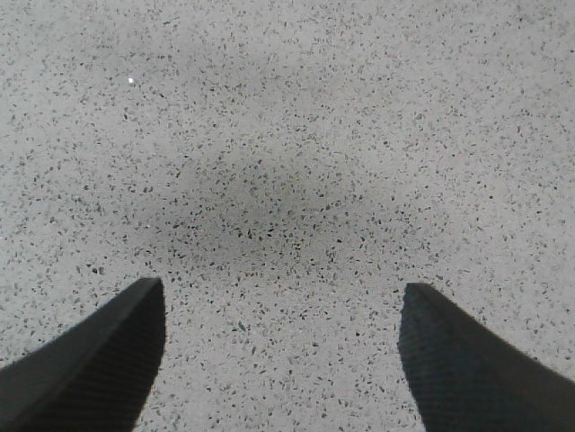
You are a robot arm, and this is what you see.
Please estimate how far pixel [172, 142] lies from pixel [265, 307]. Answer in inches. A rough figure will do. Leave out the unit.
4
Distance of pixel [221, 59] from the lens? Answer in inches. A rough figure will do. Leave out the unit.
11
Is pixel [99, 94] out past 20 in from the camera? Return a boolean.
false
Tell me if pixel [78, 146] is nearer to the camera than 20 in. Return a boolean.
true
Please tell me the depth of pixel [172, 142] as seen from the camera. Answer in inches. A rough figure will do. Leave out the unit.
10
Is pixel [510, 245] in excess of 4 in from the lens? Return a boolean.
true
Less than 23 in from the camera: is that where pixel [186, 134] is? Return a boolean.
true
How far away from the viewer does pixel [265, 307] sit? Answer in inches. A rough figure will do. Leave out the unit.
10
